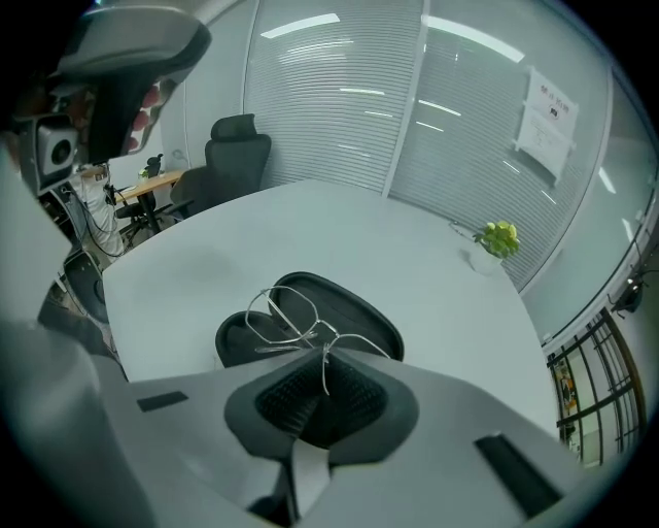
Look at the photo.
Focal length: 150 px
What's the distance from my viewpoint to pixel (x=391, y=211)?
about 22.1 in

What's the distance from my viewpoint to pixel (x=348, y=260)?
about 11.5 in

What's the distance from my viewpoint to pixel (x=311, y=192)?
about 24.0 in

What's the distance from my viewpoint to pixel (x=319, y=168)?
about 31.8 in

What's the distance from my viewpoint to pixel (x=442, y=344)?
about 7.0 in

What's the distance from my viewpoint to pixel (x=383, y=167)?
about 26.5 in

